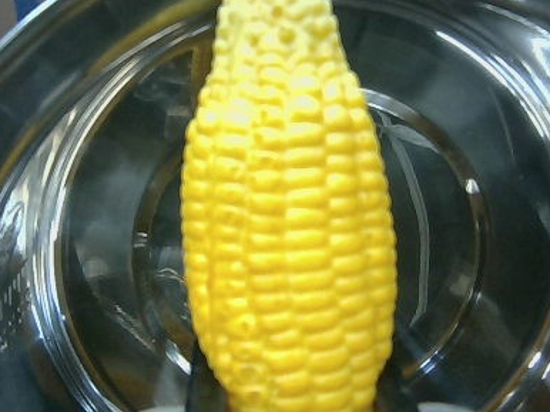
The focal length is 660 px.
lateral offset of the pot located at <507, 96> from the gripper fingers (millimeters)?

77 millimeters to the right

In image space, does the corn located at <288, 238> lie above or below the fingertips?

above

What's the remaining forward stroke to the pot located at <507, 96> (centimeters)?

6.4 centimeters

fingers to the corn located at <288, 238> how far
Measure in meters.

0.057 meters

